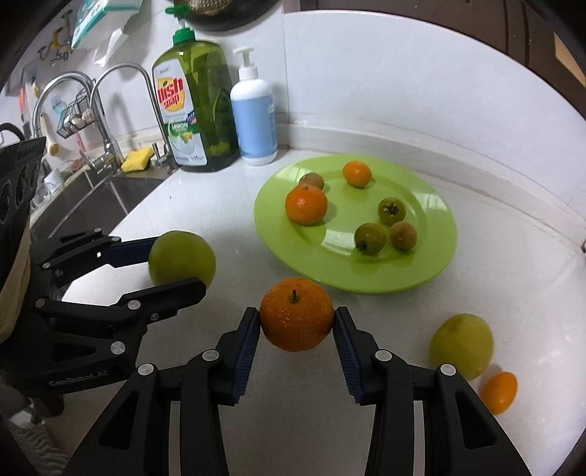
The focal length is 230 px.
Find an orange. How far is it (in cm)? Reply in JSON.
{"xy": [296, 313], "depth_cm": 10.4}
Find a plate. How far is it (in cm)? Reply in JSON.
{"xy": [322, 252], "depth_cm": 19.8}
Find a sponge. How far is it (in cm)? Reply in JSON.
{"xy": [137, 159], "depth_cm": 41.1}
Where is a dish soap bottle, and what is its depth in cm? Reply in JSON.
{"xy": [192, 81], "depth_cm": 21.2}
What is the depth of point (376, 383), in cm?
6.7
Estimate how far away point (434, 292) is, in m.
0.172
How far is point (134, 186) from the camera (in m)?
0.376
